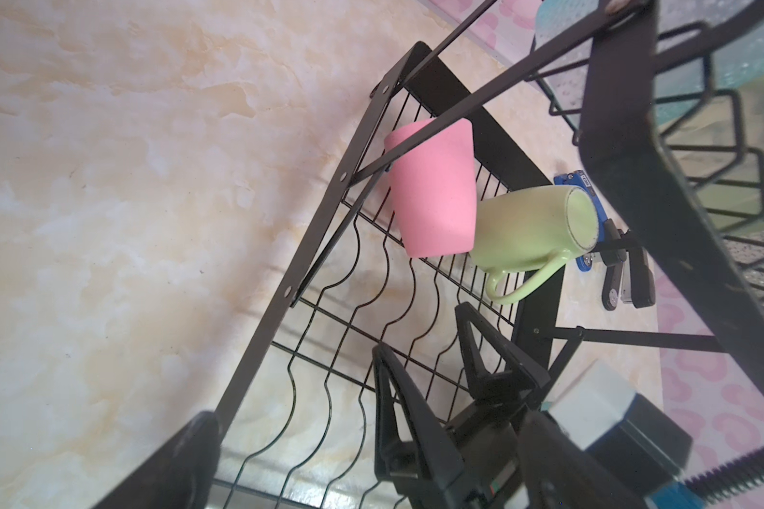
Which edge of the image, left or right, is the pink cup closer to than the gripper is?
Right.
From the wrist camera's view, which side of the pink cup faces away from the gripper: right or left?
Right.
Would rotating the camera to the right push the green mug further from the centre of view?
No.
